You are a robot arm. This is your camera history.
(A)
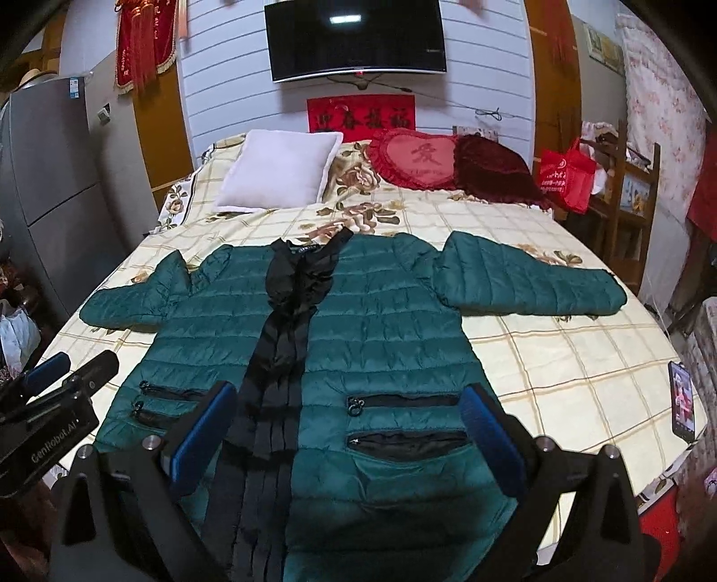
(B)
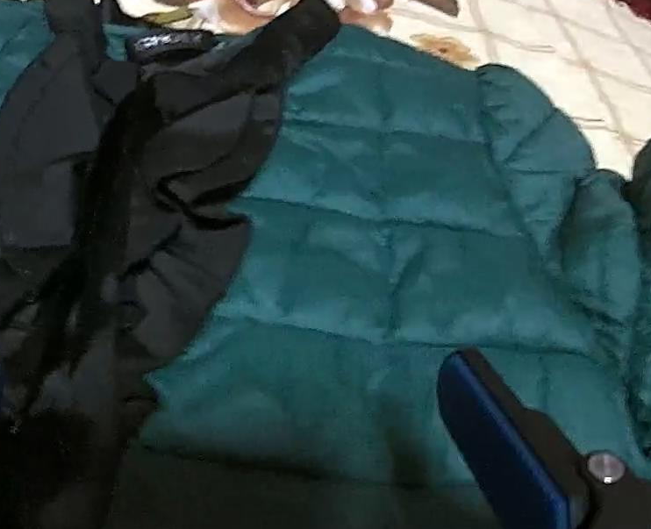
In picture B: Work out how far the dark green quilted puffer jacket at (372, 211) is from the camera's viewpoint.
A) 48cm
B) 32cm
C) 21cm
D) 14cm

C

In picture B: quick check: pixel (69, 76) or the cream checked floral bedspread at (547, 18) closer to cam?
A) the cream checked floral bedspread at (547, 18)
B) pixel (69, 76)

B

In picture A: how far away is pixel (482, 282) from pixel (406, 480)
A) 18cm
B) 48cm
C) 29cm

C

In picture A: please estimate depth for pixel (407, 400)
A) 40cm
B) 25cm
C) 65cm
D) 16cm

B

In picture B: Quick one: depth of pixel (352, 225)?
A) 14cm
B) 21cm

B

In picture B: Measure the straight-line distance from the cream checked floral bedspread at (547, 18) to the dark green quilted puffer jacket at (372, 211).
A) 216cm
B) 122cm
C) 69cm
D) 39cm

D

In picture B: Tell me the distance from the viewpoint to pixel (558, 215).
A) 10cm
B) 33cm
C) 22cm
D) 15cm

C

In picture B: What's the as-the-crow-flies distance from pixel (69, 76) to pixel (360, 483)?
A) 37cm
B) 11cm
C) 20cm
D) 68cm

C

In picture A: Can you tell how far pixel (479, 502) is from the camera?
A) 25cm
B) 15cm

B

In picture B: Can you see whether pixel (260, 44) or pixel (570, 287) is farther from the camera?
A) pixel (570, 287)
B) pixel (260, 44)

B

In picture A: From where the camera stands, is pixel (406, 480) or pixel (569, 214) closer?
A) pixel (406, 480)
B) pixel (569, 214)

A

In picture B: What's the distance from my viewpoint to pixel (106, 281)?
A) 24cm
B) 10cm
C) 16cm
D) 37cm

C

